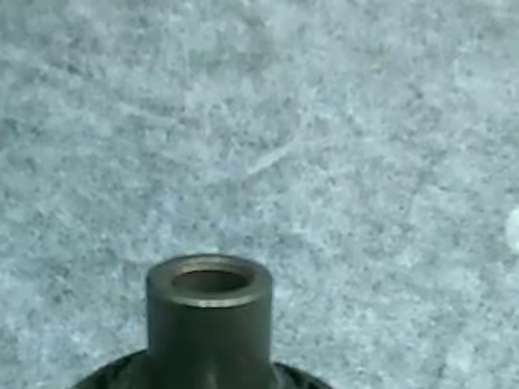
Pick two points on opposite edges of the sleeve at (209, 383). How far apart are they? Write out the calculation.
Actual size ≈ 1.7 cm
Opposite edges: (155, 384), (272, 382)
Size in pixels = √((272 − 155)² + (384 − 382)²) = 117 px
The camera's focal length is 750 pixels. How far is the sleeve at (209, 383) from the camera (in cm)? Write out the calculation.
Distance = focal length × actual size ÷ size in pixels = 750 × 1.7 ÷ 117 = 10.9 cm
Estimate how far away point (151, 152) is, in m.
0.154
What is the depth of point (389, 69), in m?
0.159
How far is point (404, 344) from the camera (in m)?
0.156
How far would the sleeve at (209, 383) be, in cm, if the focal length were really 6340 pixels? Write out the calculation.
Distance = focal length × actual size ÷ size in pixels = 6340 × 1.7 ÷ 117 = 92.1 cm
